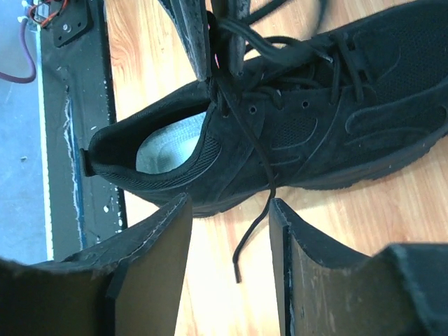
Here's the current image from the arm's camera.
Cutting a strip off one side of this photo to lose the insole but keep the shoe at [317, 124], which side should I cut, right or left?
A: right
B: left
-> B
To move the shoe off the picture by the shortest route, should it be slid left or right?
A: right
B: left
-> A
